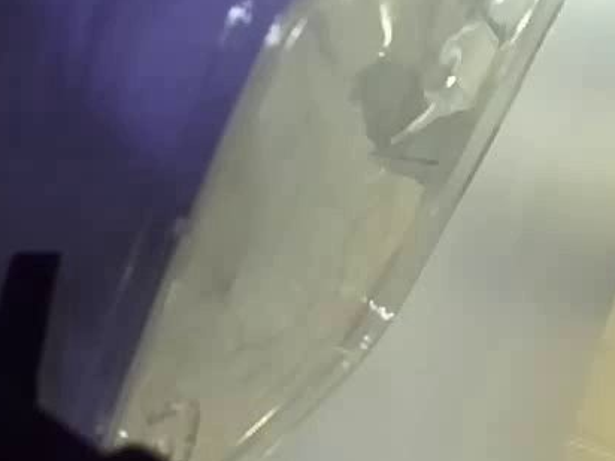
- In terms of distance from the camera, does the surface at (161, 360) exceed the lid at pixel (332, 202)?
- No
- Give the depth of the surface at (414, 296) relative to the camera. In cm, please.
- 38.2 cm from the camera.
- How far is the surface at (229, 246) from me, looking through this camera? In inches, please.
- The surface at (229, 246) sits about 9.5 in away.
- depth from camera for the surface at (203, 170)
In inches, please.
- Roughly 8.6 in from the viewpoint.
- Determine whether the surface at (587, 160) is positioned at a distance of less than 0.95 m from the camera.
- Yes
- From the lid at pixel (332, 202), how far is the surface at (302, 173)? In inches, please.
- My estimate is 1.0 in.
